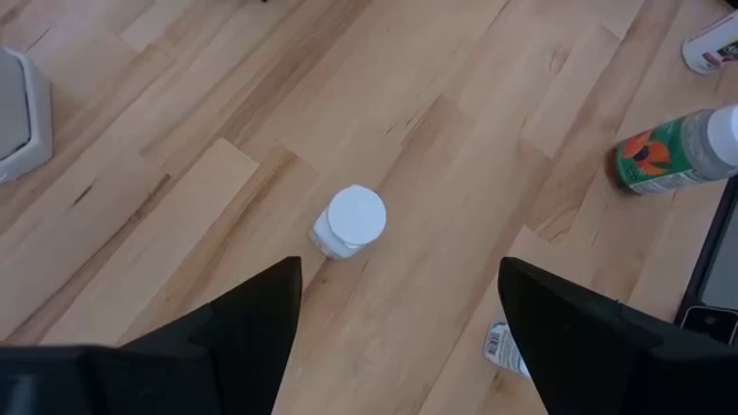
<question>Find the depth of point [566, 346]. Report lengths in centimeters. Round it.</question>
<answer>About 8 cm from the camera.</answer>
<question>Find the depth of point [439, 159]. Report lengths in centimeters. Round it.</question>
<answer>About 36 cm from the camera.</answer>
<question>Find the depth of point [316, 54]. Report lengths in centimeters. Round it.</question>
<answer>About 35 cm from the camera.</answer>
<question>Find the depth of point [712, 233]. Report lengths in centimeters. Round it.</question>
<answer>About 42 cm from the camera.</answer>
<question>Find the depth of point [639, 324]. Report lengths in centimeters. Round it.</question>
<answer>About 7 cm from the camera.</answer>
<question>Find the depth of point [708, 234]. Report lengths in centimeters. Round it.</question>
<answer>About 42 cm from the camera.</answer>
